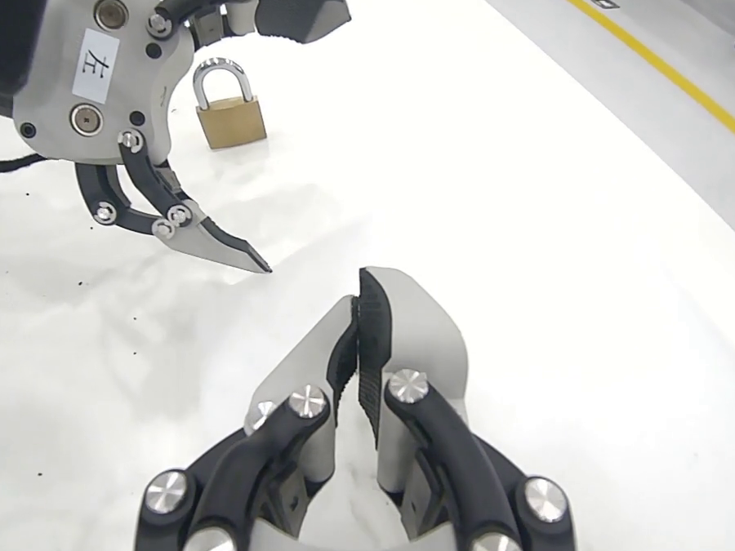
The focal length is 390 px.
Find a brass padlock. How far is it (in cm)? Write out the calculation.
Position in the image: (229, 120)
Opposite edges: (197, 109), (252, 94)
Size in pixels = √((252 − 197)² + (109 − 94)²) = 57 px
Actual size ≈ 4.1 cm
Distance from the camera = focal length × actual size ÷ size in pixels = 390 × 4.1 ÷ 57 = 28.1 cm
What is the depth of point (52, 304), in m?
0.229
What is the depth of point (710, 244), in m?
0.237
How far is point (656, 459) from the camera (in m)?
0.175
